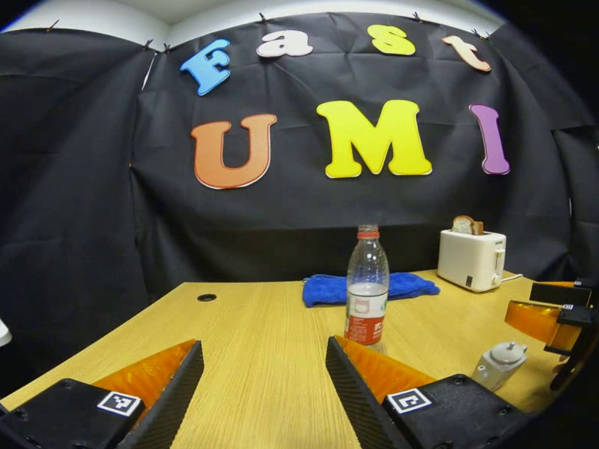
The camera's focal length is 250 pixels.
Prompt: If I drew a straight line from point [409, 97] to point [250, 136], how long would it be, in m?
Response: 0.586 m

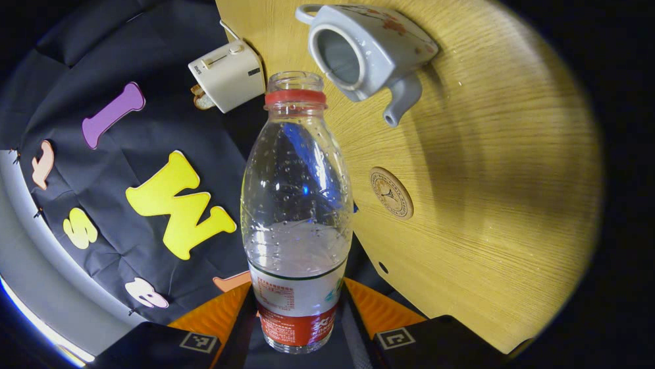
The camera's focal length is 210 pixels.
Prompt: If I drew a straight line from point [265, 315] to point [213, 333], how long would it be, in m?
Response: 0.043 m

